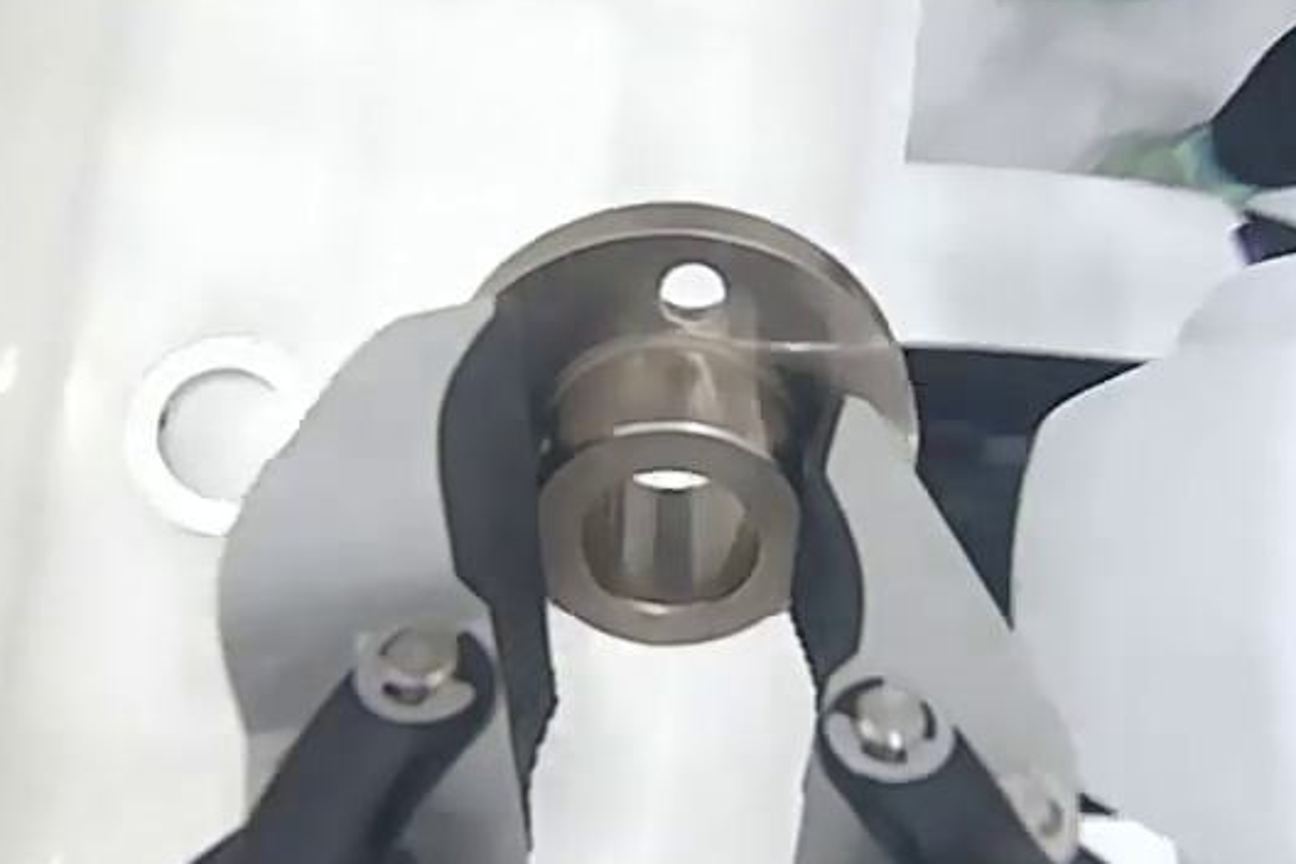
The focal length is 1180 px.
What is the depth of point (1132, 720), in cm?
36.7
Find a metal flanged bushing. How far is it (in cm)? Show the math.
Pixel: (686, 342)
Edge pixels: (673, 205), (755, 622)
Size in the image = √((755 - 673)² + (622 - 205)²) = 425 px
True size ≈ 4.8 cm
Depth = focal length · true size / size in the image = 1180 · 4.8 / 425 = 13.3 cm
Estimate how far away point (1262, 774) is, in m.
0.32
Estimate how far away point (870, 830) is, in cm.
8.6
